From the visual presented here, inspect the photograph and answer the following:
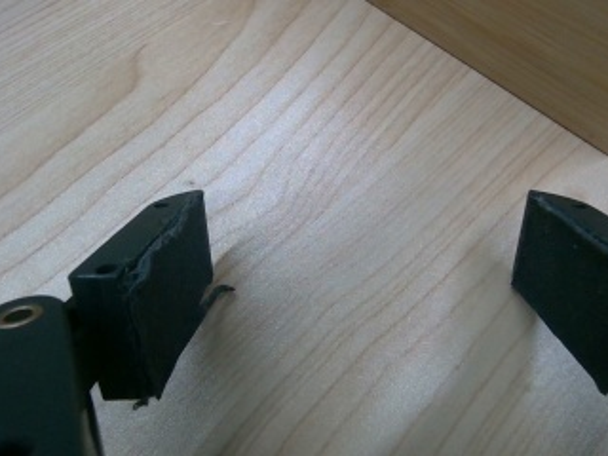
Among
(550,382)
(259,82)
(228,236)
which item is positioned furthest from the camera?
(259,82)

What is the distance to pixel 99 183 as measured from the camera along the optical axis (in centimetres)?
11.7

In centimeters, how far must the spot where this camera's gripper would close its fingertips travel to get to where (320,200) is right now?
1.7

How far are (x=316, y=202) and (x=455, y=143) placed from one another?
4.4 centimetres

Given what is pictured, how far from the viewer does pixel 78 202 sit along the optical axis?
0.377ft

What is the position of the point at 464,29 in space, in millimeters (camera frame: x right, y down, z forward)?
(48, -60, 120)

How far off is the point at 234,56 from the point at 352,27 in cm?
4.1

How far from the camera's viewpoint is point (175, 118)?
0.410 feet

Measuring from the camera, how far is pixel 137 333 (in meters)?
0.065

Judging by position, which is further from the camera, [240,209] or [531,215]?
[240,209]

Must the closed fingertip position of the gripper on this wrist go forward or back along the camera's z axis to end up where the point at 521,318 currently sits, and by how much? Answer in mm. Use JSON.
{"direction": "back", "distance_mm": 17}

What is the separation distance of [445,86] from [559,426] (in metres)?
0.096

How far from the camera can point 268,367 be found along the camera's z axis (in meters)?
0.093

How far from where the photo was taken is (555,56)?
0.341 ft

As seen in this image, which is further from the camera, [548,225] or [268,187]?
[268,187]

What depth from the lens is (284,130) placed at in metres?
0.121

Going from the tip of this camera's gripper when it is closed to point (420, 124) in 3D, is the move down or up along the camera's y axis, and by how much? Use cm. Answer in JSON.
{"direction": "up", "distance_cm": 3.3}

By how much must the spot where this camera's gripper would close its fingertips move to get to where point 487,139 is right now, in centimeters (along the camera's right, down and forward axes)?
(3.5, -2.8, 0.5)

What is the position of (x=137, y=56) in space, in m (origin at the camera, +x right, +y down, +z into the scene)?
(-0.053, -0.056, 0.137)

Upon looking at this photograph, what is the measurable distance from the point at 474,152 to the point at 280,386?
0.081 m

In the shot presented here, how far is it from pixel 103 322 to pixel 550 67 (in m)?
0.121

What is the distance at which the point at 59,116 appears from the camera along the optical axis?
12.8 cm

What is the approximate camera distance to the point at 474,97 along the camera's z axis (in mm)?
122

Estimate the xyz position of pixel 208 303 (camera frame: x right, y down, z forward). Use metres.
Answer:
(-0.023, 0.018, 0.100)

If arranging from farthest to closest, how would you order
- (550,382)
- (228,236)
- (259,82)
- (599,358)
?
(259,82) → (228,236) → (550,382) → (599,358)

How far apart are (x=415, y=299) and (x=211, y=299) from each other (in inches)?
1.92

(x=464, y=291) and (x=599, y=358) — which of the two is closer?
(x=599, y=358)
